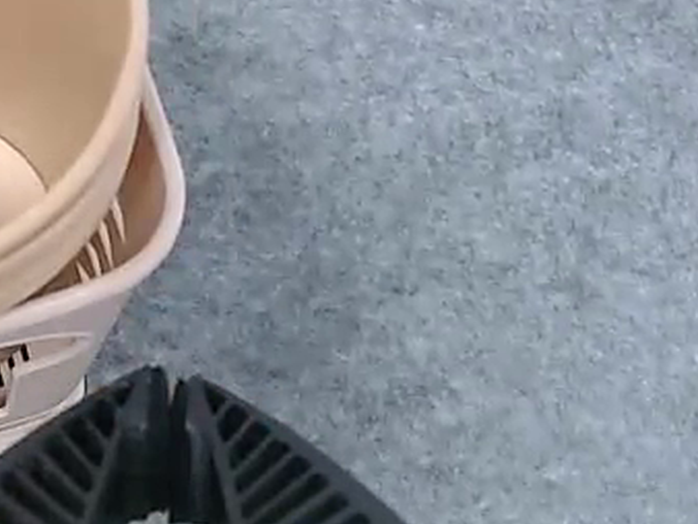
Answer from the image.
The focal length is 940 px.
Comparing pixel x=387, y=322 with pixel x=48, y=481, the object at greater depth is pixel x=387, y=322.
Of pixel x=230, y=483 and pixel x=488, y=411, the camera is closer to pixel x=230, y=483.
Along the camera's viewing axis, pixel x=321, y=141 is 13.3 inches out.
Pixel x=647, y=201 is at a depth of 14.8 inches.
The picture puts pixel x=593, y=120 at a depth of 14.9 inches.
